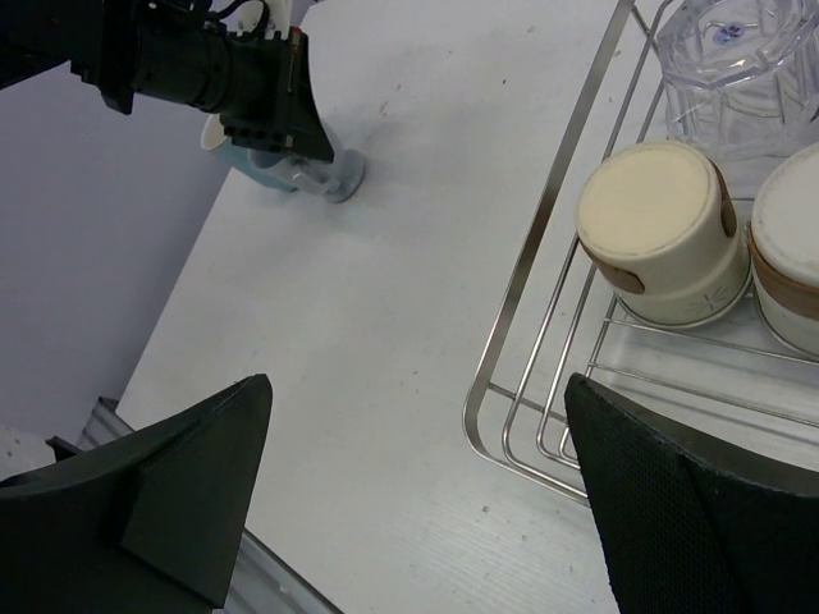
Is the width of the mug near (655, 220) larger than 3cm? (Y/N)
Y.
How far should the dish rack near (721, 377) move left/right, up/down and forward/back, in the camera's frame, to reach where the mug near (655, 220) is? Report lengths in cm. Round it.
left by 7, then up by 8, then back by 6
